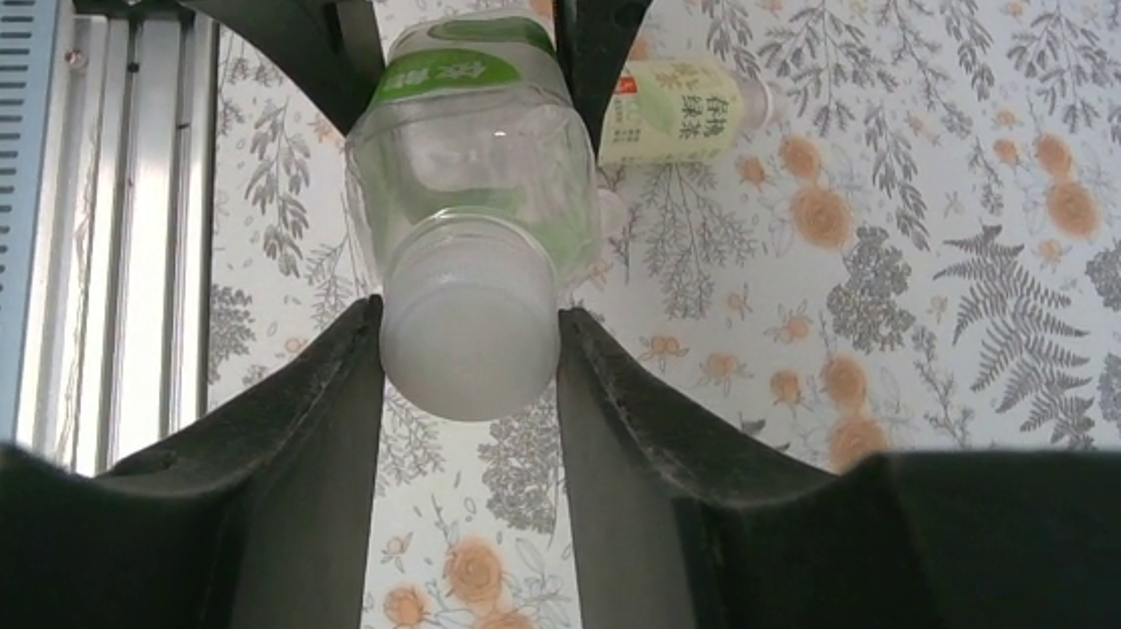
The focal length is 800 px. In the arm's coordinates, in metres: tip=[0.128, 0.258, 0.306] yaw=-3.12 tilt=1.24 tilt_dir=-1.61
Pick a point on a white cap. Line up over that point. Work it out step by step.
White cap: at (468, 323)
Where the gripper would land: (470, 322)
Error right in the image ~ -0.002 m
Error up in the image ~ -0.004 m
Image right, in the arm's axes = (cos(yaw), sin(yaw)) = (cos(-3.12), sin(-3.12)) = (-1.000, -0.022)
Image up, in the arm's axes = (-sin(yaw), cos(yaw)) = (0.022, -1.000)
Move = error right * image right + error up * image up = -0.002 * (-1.000, -0.022) + (-0.004) * (0.022, -1.000) = (0.002, 0.004) m
New position = tip + move = (0.128, 0.258) + (0.002, 0.004) = (0.130, 0.262) m
Distance to move = sqrt(0.002**2 + 0.004**2) = 0.004 m
Lined up to begin with (within 0.02 m)? 0.004 < 0.02, so yes
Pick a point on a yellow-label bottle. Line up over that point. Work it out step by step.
Yellow-label bottle: at (680, 111)
Where the gripper would land: (470, 322)
Error right in the image ~ 0.161 m
Error up in the image ~ 0.187 m
Image right, in the arm's axes = (cos(yaw), sin(yaw)) = (cos(-3.12), sin(-3.12)) = (-1.000, -0.022)
Image up, in the arm's axes = (-sin(yaw), cos(yaw)) = (0.022, -1.000)
Move = error right * image right + error up * image up = 0.161 * (-1.000, -0.022) + 0.187 * (0.022, -1.000) = (-0.157, -0.191) m
New position = tip + move = (0.128, 0.258) + (-0.157, -0.191) = (-0.029, 0.067) m
Distance to move = sqrt((-0.157)**2 + (-0.191)**2) = 0.247 m
Lined up to begin with (within 0.02 m)? 0.247 >= 0.02, so no
